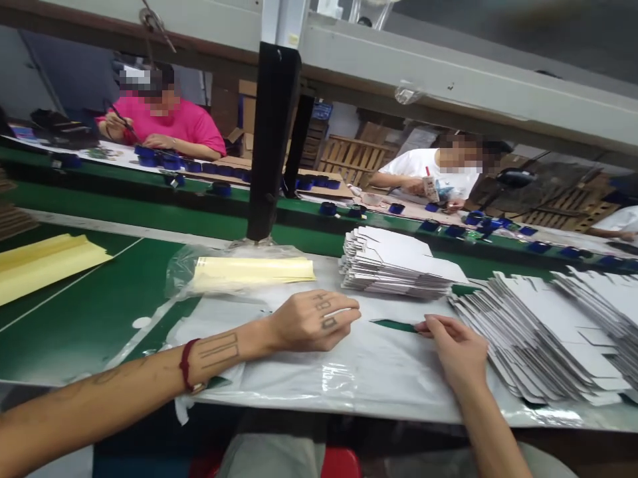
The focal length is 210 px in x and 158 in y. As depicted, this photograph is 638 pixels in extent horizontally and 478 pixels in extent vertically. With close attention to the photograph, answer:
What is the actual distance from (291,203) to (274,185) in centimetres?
43.9

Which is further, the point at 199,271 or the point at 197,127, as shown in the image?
the point at 197,127

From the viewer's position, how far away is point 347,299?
256mm

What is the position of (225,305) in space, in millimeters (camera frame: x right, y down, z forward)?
(-150, 141, 330)

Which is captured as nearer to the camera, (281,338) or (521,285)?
(281,338)

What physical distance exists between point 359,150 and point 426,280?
315.4 cm

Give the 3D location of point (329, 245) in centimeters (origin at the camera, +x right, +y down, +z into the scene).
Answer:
(3.5, 3.0, 68.8)

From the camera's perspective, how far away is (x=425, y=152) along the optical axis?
1058 millimetres

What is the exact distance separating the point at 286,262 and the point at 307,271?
4.9 cm

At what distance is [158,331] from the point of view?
279 mm

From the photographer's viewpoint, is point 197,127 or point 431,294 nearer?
point 431,294

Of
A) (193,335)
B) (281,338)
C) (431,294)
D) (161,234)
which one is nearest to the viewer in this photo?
(281,338)

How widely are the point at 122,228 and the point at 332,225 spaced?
636 millimetres

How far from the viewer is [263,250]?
444mm

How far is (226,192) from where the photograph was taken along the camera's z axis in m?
0.71

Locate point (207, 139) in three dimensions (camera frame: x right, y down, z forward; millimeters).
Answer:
(-568, -670, 1055)

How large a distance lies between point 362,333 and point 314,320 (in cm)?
16.0

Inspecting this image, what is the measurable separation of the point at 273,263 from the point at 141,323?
222mm

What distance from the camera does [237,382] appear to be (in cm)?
24.9

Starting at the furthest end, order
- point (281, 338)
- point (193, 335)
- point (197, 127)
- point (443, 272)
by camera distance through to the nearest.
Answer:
point (197, 127) → point (443, 272) → point (193, 335) → point (281, 338)

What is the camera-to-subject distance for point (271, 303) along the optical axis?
34.7cm

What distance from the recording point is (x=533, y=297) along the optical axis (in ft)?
1.22

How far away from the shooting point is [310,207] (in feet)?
2.58
